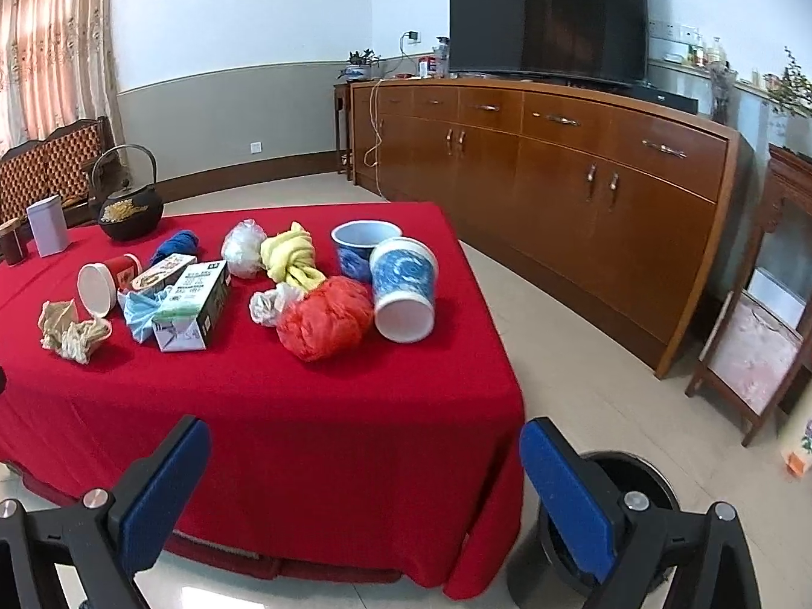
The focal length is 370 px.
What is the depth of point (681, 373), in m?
0.892
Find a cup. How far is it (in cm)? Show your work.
Location: (402, 263)
Endpoints: (373, 292), (435, 287)
Size in pixels = √((435 − 373)² + (292 − 287)²) = 62 px
Real size ≈ 5.6 cm
Depth = focal length × real size ÷ size in pixels = 370 × 5.6 ÷ 62 = 33.4 cm
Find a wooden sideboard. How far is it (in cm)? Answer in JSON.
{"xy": [600, 197], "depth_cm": 96.4}
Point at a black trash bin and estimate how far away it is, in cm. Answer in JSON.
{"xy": [546, 584], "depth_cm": 35.8}
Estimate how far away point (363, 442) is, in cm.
29.3
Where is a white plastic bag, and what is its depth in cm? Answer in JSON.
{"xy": [241, 247], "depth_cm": 45.4}
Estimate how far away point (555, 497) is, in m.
0.085
